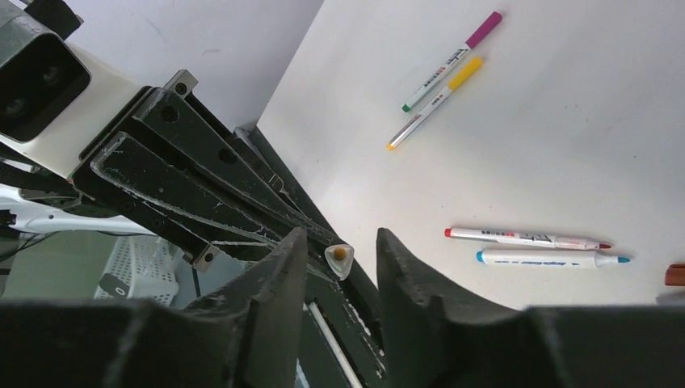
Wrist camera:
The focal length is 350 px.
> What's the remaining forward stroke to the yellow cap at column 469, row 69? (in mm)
261mm
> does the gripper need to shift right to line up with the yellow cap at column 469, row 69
yes
